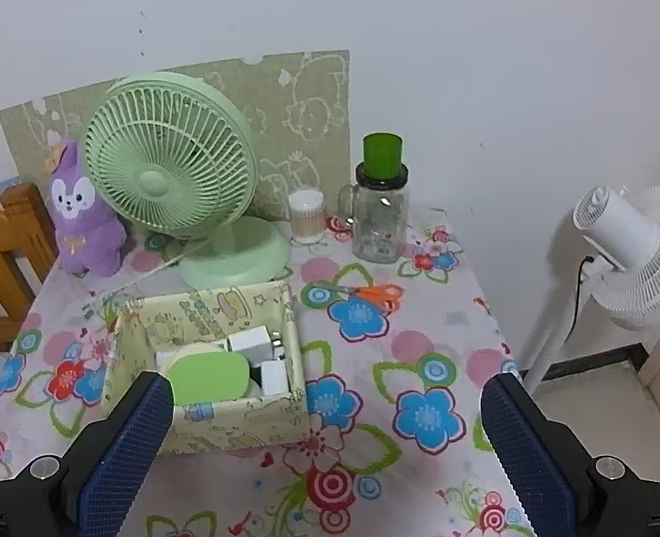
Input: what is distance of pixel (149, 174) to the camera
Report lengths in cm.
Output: 42.7
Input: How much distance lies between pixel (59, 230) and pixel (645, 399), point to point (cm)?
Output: 172.4
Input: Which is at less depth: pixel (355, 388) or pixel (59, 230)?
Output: pixel (355, 388)
